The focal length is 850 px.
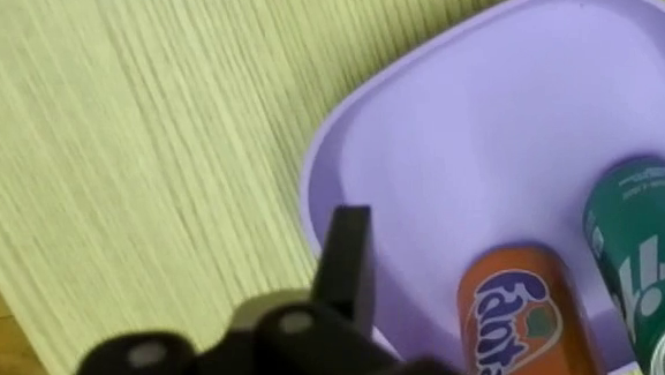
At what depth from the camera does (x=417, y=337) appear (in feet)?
1.342

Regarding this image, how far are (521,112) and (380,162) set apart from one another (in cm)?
6.5

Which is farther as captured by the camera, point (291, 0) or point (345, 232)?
point (291, 0)

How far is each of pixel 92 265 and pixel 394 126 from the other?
0.516ft

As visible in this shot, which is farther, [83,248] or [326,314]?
[83,248]

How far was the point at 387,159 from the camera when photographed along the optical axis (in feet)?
1.221

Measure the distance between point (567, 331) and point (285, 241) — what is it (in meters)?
0.136

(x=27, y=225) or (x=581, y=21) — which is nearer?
(x=581, y=21)

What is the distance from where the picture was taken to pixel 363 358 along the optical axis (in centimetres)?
10.8

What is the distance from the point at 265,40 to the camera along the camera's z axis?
35.5 centimetres

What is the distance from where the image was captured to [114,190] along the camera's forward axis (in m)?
0.392

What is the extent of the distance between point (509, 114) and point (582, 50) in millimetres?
41

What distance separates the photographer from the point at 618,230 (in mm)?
332

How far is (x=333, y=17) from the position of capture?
0.349 meters

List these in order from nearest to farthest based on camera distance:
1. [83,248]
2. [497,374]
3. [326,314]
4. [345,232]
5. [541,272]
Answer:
[326,314], [345,232], [497,374], [541,272], [83,248]

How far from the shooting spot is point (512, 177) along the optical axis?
0.371 meters

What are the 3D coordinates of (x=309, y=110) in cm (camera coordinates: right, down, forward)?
(-0.9, -3.4, 36.8)

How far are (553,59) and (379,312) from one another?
0.480 feet

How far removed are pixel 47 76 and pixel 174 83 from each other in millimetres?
52

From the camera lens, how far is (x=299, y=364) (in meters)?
0.109

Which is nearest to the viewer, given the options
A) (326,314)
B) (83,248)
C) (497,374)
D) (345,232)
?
(326,314)

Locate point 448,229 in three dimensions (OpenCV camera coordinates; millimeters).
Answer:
(54, 19, 386)

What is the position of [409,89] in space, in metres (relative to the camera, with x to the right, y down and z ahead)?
(0.033, -0.042, 0.356)
